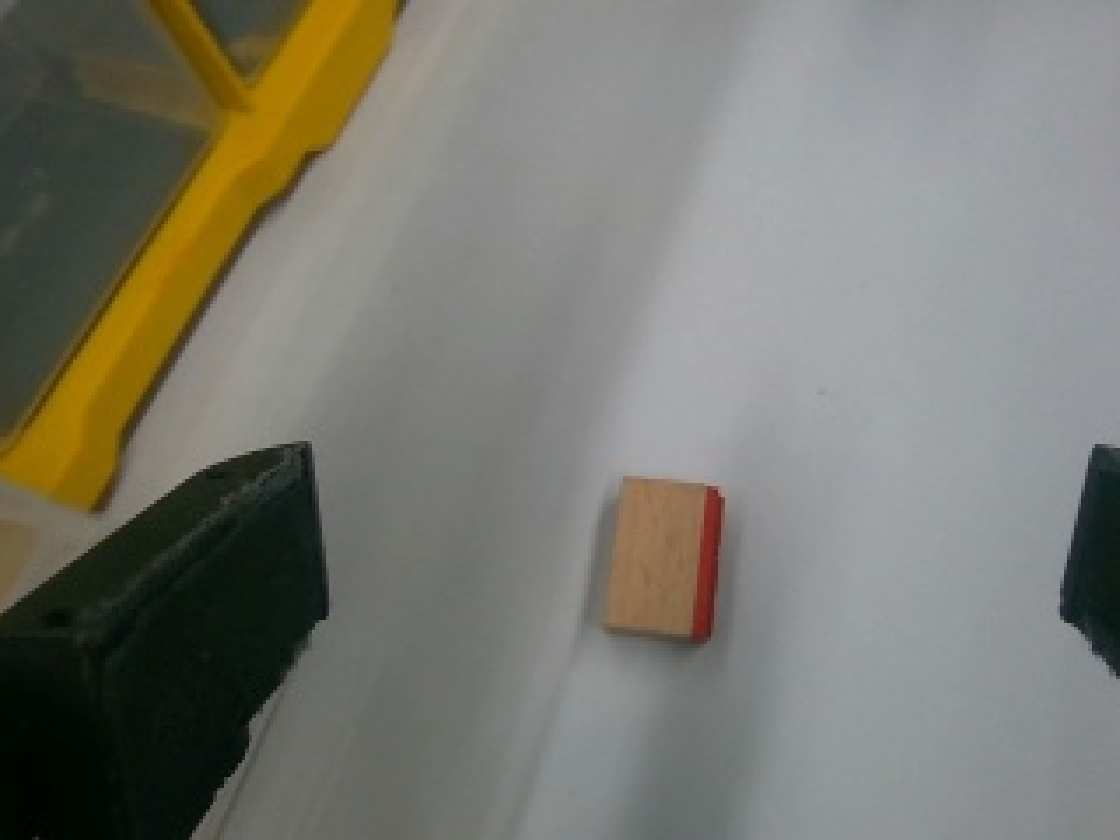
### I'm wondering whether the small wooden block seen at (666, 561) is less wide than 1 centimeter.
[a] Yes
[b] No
b

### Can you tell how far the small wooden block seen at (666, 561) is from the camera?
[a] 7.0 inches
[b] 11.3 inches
a

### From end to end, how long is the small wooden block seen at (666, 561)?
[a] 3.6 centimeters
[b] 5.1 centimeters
a

